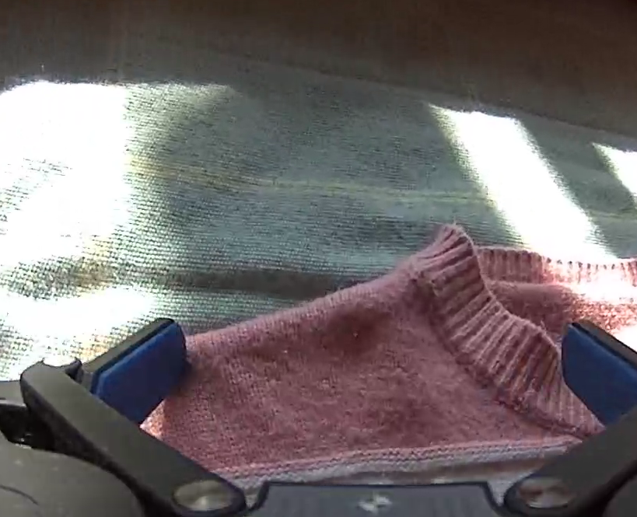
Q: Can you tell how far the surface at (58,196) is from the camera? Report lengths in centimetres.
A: 16.8 centimetres
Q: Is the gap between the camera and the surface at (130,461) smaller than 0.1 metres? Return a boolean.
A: True
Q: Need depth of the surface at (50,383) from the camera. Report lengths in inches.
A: 3.5 inches
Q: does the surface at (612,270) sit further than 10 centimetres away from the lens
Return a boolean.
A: True
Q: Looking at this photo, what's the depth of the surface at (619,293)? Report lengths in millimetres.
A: 213 millimetres
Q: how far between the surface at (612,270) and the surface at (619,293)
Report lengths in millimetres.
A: 12 millimetres
